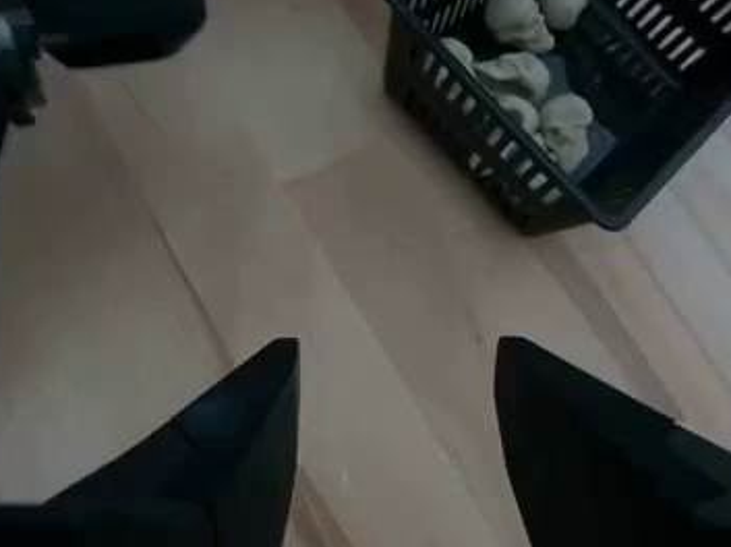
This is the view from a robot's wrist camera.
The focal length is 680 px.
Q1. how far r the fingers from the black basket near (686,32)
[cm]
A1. About 26.5 centimetres.

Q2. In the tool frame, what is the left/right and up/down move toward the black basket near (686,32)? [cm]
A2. Right 14.4 centimetres; up 3.8 centimetres.

